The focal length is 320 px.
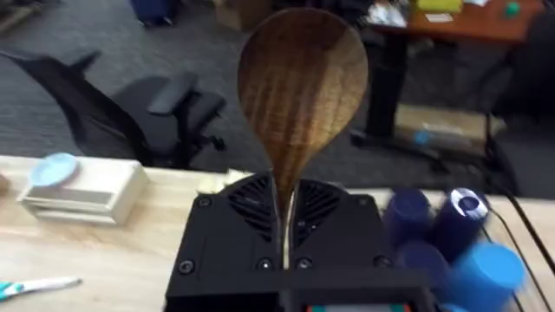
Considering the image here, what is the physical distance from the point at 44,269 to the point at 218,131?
1.585m

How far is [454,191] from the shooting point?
43.4 centimetres

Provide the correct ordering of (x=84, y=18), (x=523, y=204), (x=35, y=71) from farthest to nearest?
(x=84, y=18) → (x=35, y=71) → (x=523, y=204)

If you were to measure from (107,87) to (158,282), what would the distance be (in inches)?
96.44

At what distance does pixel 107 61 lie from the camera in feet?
9.172

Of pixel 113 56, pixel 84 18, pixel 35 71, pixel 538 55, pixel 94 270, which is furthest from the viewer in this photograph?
pixel 84 18

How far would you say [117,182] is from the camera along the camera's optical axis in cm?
57.6

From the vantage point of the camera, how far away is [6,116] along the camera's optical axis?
2.337m

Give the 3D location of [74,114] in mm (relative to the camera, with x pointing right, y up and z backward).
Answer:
(-838, 147, -1278)

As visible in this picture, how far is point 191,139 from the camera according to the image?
4.126 feet

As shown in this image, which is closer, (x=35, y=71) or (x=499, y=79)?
(x=35, y=71)

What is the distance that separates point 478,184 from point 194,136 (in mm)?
1446

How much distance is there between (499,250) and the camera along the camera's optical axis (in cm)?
37.0

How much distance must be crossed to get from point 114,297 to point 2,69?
338.0cm

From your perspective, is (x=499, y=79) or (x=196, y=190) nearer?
(x=196, y=190)

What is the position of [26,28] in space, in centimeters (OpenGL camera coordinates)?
(-272.2, 131.5, -337.5)

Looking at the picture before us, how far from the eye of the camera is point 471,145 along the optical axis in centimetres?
170.2

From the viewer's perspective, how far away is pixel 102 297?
19.00 inches

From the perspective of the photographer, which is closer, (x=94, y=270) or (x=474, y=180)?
(x=94, y=270)

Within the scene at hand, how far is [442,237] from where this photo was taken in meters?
0.437

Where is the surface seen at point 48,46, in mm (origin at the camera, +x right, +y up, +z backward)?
(-2248, 1014, -3056)

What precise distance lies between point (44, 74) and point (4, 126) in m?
1.902

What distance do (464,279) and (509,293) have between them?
0.047 metres
